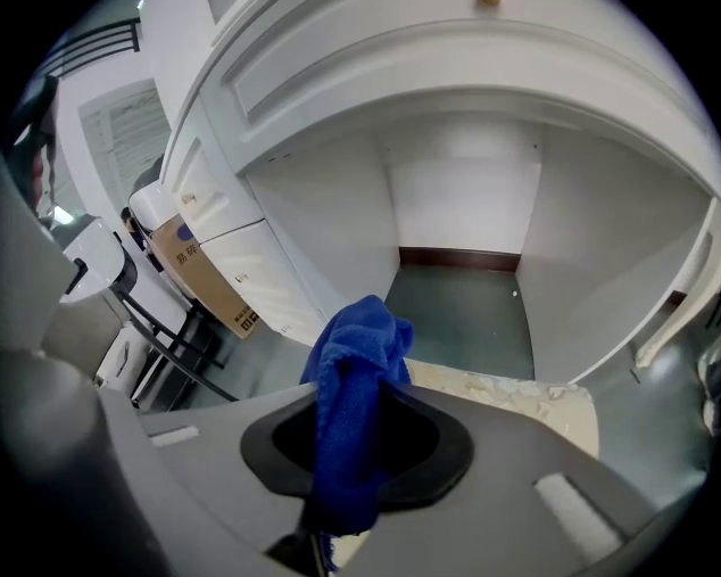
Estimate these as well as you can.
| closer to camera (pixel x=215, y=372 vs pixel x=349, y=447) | pixel x=349, y=447 |
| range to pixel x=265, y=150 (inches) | 5.7 |
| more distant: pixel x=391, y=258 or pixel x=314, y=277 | pixel x=391, y=258 |
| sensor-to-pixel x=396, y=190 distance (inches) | 26.7 |
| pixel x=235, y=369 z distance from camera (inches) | 27.5 |
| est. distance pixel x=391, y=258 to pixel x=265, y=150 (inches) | 27.4 |
